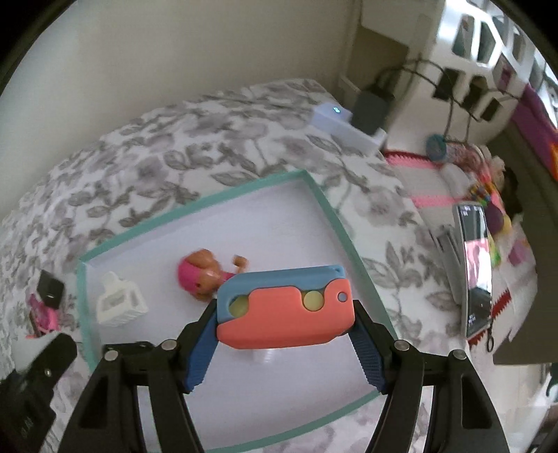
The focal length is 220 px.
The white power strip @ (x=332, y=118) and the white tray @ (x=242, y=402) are 36.9 centimeters apart.
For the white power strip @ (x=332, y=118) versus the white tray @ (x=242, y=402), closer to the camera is the white tray.
